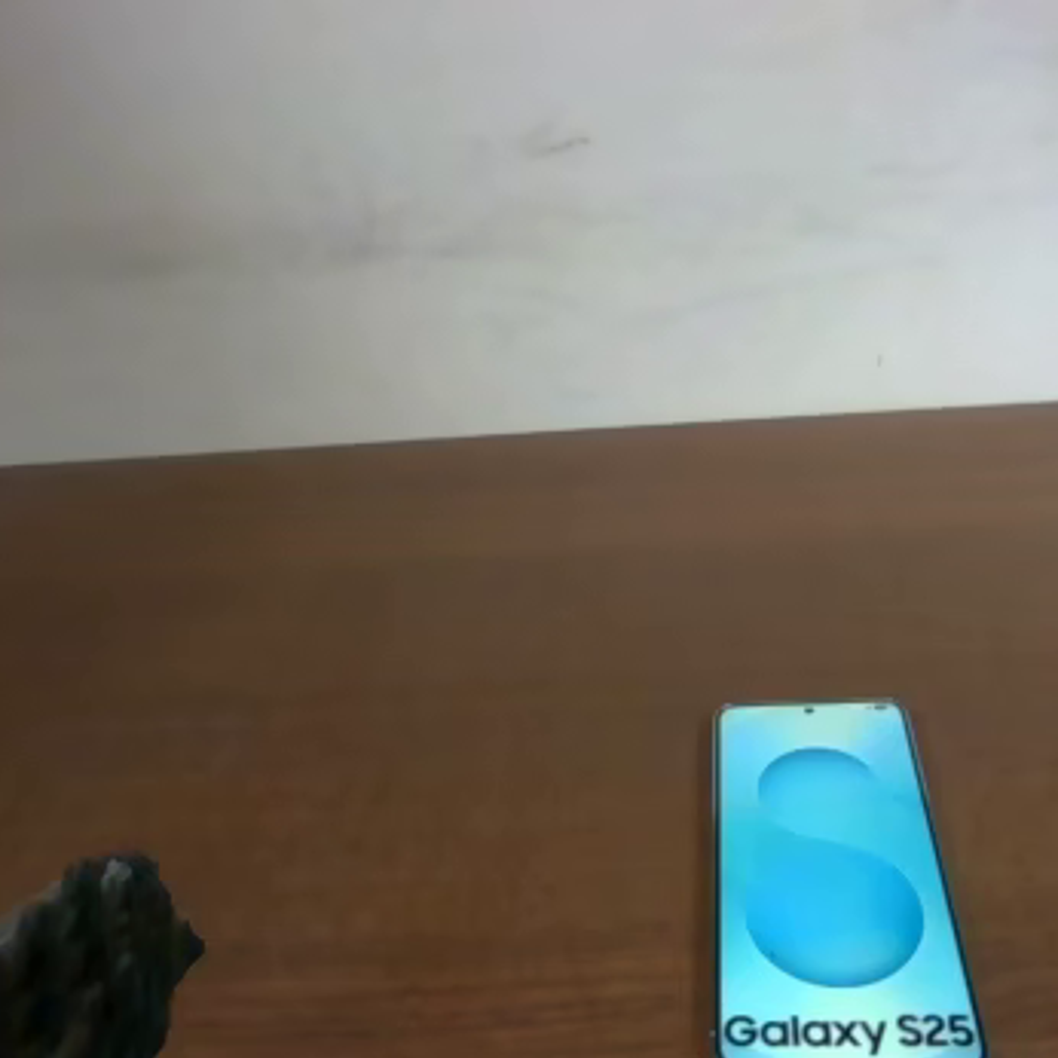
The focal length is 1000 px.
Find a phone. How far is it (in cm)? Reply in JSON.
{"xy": [848, 1013], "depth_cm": 26.0}
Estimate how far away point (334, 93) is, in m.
0.523
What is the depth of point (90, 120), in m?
0.528
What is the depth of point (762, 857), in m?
0.308
